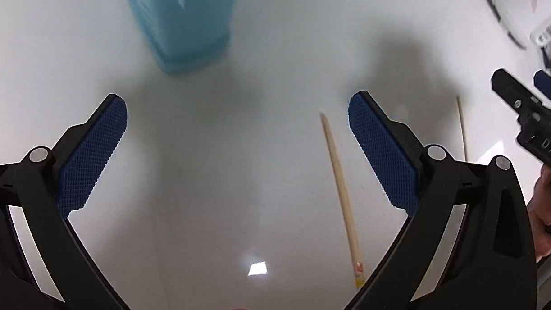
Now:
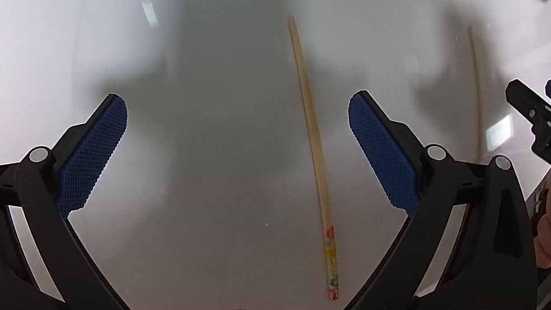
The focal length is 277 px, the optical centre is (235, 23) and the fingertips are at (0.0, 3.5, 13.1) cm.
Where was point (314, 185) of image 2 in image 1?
[344, 236]
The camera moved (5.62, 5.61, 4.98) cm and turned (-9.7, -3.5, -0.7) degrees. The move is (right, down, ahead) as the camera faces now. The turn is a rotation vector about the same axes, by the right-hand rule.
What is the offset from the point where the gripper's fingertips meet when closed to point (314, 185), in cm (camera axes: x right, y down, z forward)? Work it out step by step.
In image 1: (344, 236)
Lens distortion: too large to triangulate
Depth ≈ 16.3 cm
Right of the camera ≈ 5.5 cm
Down from the camera ≈ 11.3 cm
Offset = (right, down, depth) - fingertips = (5.5, 11.3, 16.3) - (0.0, 3.5, 13.1) = (5.5, 7.8, 3.2) cm
If I closed now, would that point be between the fingertips? no
